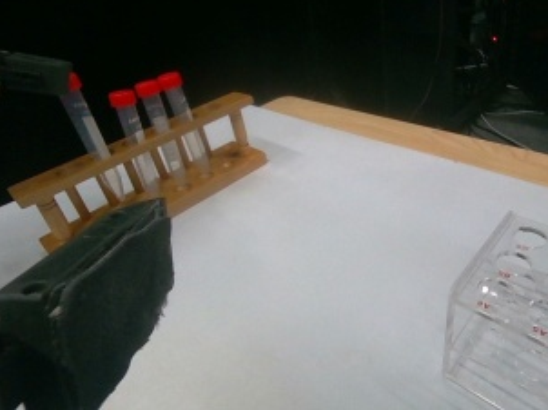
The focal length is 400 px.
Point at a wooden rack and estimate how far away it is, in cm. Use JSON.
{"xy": [236, 158], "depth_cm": 47.1}
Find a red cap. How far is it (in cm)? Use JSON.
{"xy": [120, 97], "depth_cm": 34.7}
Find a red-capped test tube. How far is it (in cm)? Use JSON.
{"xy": [169, 78], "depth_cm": 37.3}
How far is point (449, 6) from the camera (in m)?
1.393
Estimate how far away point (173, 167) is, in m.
0.422
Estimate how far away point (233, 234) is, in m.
0.373
